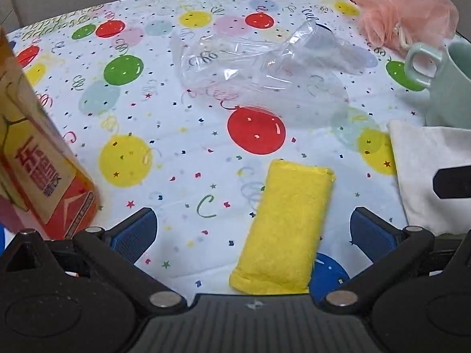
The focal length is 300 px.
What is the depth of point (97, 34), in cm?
32.4
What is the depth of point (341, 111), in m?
0.244
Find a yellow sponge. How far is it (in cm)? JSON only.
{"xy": [280, 249], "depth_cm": 15.1}
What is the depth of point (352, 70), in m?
0.280
